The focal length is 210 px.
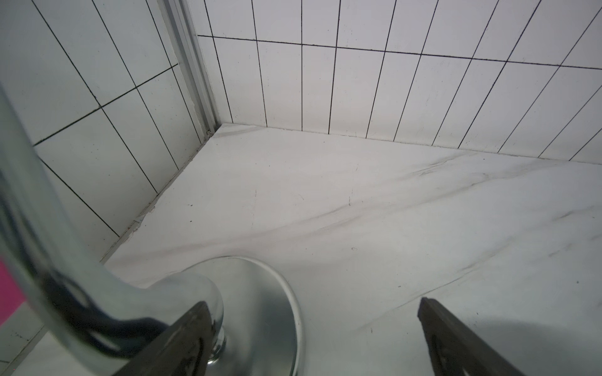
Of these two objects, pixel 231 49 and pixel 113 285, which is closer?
pixel 113 285

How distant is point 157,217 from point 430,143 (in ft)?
1.529

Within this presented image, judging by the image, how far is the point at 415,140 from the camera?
414 millimetres

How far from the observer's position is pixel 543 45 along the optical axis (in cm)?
30.0

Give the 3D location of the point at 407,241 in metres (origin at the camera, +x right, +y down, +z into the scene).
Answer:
(0.115, 0.060, 0.253)

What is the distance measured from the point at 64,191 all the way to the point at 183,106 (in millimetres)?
212

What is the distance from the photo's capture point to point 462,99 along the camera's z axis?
0.358 metres

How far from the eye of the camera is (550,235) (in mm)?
267

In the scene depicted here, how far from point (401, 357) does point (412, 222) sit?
142 millimetres

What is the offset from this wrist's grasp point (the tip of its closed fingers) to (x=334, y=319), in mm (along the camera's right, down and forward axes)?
(22, 62, 99)

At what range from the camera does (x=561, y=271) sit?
0.767 feet

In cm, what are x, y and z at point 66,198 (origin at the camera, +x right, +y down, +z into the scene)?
(-26.2, 1.0, 22.6)

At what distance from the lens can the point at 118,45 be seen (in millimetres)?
264

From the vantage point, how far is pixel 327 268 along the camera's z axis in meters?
0.227

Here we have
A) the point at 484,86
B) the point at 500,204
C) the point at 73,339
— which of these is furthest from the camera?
the point at 484,86

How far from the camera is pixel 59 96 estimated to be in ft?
0.704

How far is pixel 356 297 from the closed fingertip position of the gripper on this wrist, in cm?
13.1

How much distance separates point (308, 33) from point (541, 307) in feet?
1.395

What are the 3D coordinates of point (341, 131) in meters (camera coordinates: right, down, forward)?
(0.062, -0.106, 0.420)

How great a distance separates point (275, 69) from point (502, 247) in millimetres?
405

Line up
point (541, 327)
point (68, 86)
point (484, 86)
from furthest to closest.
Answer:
point (484, 86)
point (68, 86)
point (541, 327)

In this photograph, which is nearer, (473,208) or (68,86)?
(68,86)

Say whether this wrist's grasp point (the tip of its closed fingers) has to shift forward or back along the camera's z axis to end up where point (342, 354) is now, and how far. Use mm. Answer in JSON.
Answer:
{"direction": "forward", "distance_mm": 82}

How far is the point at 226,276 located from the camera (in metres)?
0.196

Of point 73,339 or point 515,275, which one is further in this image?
point 515,275

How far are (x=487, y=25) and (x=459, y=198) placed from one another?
0.231 metres

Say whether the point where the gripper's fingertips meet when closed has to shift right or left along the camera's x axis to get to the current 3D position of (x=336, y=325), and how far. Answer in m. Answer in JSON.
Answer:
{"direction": "right", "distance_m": 0.023}
